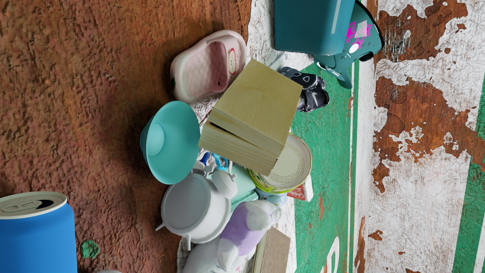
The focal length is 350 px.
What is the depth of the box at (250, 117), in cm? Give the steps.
Opposite edges: (276, 71), (231, 160)
Real size across the line of sight ≈ 17.8 cm
Size in the image = √((276 − 231)² + (160 − 71)²) = 100 px
Depth = focal length × real size ÷ size in the image = 350 × 17.8 ÷ 100 = 62.3 cm
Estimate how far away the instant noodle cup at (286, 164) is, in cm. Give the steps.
Opposite edges: (257, 188), (307, 145)
Real size across the line of sight ≈ 14.2 cm
Size in the image = √((307 − 257)² + (188 − 145)²) = 66 px
Depth = focal length × real size ÷ size in the image = 350 × 14.2 ÷ 66 = 75.3 cm
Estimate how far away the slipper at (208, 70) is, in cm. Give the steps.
Opposite edges: (173, 91), (245, 44)
Real size across the line of sight ≈ 15.2 cm
Size in the image = √((245 − 173)² + (91 − 44)²) = 86 px
Depth = focal length × real size ÷ size in the image = 350 × 15.2 ÷ 86 = 61.9 cm
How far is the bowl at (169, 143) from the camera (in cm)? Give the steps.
Opposite edges: (171, 101), (170, 184)
Real size across the line of sight ≈ 12.4 cm
Size in the image = √((171 − 170)² + (184 − 101)²) = 83 px
Depth = focal length × real size ÷ size in the image = 350 × 12.4 ÷ 83 = 52.3 cm
